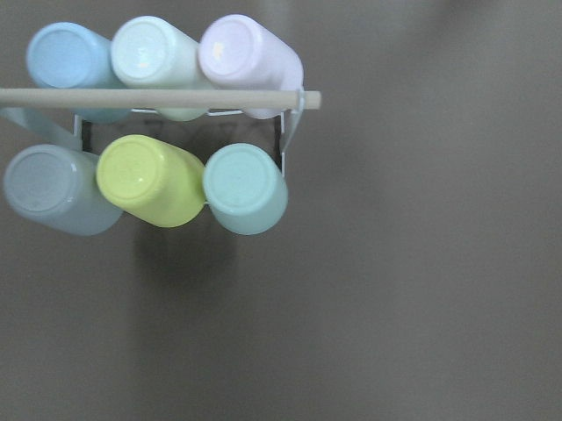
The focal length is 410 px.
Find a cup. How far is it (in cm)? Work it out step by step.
Position in the image: (51, 189)
Edge pixels: (55, 228), (73, 151)
Span in pixels = √((73 − 55)² + (228 − 151)²) = 79 px
Actual span ≈ 6.4 cm
Depth = focal length × actual span ÷ span in pixels = 410 × 6.4 ÷ 79 = 33.2 cm
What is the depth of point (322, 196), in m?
0.482
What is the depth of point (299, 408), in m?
0.450
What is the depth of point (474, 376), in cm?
45.9
